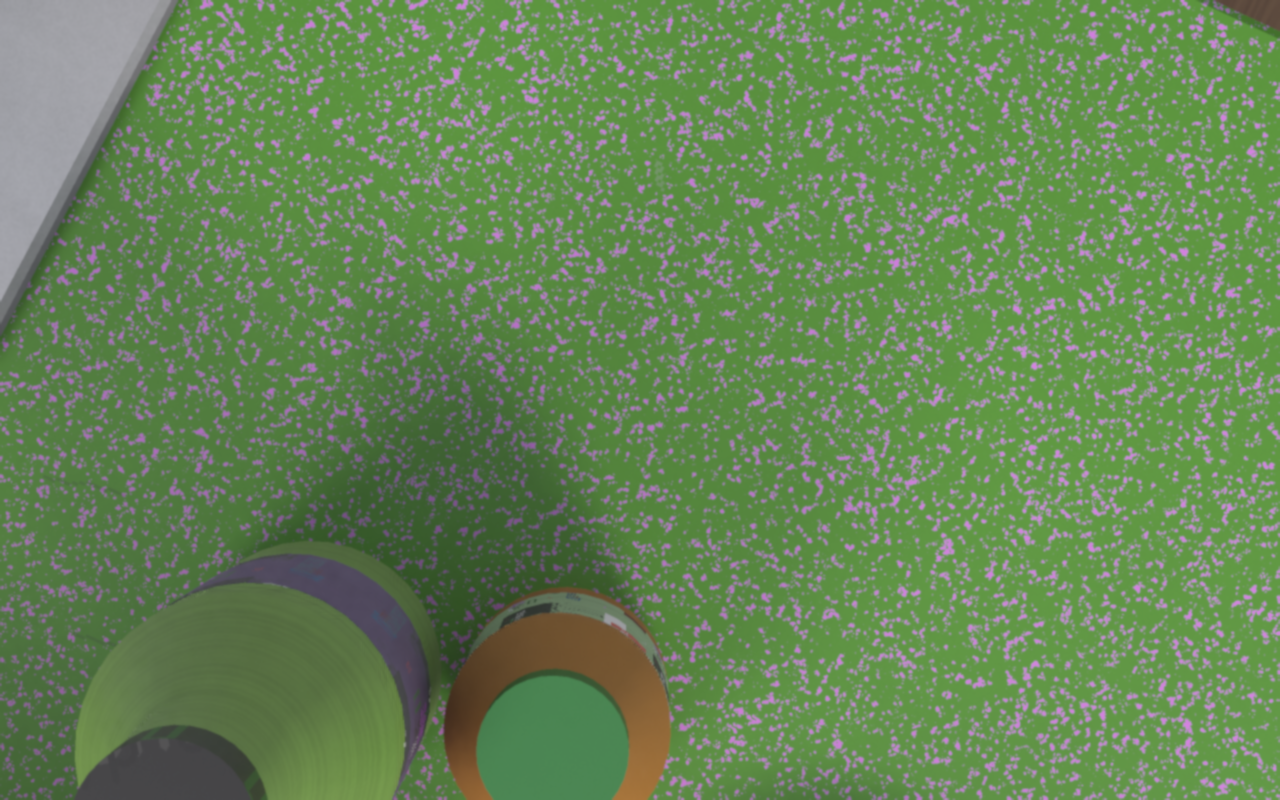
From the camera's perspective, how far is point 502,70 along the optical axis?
744 millimetres

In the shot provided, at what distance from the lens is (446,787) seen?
0.748m

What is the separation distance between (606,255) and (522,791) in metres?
0.151

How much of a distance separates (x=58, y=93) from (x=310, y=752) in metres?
0.216

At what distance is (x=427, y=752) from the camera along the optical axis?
2.455ft

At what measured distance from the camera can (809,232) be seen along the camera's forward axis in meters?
0.745

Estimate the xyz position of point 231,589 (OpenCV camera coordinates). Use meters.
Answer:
(-0.077, 0.036, 0.617)

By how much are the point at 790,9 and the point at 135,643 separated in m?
0.232

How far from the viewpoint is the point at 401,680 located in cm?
64.4

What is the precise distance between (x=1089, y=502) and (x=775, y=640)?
0.257 ft

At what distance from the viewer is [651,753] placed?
2.188 feet

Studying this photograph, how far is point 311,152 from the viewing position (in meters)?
0.744

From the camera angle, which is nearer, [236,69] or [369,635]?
[369,635]

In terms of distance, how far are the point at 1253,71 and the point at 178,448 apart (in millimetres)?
260

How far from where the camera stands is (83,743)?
0.602 metres

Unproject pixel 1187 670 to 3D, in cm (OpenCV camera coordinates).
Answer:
(12.5, 6.2, 74.8)

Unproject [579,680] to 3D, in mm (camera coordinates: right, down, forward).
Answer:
(-12, 55, 642)

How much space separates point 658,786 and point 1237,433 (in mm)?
155

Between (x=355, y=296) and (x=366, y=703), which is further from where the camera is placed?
(x=355, y=296)

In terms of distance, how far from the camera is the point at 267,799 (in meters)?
0.533

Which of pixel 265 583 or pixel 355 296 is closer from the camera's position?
pixel 265 583
